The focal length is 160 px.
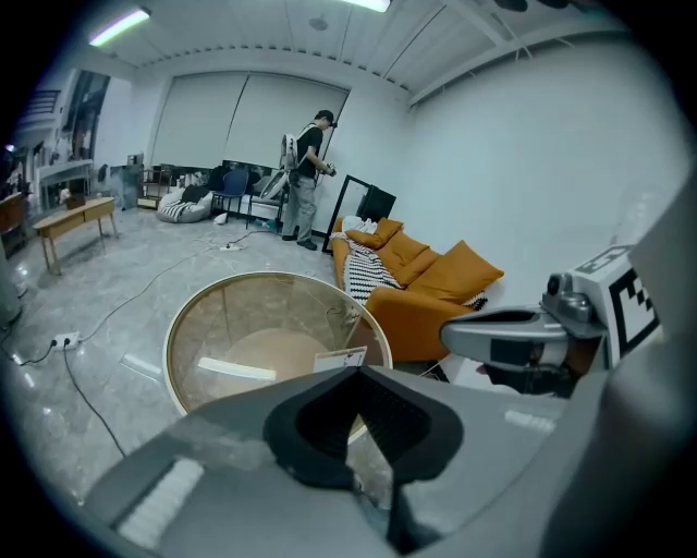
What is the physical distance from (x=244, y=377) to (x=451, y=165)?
6.269 ft

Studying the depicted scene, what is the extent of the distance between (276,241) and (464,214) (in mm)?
2038

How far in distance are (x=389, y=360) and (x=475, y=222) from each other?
102.2cm

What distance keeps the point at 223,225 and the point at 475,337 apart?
2.736 meters

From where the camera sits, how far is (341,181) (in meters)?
2.217

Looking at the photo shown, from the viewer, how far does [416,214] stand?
1.506 metres

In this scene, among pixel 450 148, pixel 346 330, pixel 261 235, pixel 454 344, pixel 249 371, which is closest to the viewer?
pixel 454 344

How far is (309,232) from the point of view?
6.850 feet

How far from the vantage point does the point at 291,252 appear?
185.0cm

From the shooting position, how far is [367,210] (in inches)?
77.29

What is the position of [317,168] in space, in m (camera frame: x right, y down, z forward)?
(-0.400, -1.325, 1.671)

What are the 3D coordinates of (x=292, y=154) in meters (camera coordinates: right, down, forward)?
(-0.668, -1.440, 1.515)

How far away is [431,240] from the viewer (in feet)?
4.109

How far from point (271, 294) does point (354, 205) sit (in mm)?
1732

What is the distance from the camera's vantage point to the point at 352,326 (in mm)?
634

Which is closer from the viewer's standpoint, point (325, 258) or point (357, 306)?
point (357, 306)

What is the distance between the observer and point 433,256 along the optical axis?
1016mm

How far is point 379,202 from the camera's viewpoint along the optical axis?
1.927 meters

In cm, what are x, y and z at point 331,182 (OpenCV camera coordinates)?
(-30.1, -148.9, 222.8)

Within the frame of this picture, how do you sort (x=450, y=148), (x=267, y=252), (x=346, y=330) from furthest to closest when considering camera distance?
(x=267, y=252) → (x=450, y=148) → (x=346, y=330)

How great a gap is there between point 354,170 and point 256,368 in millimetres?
2576

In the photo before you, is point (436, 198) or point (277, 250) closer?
point (436, 198)

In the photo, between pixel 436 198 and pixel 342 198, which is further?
pixel 342 198
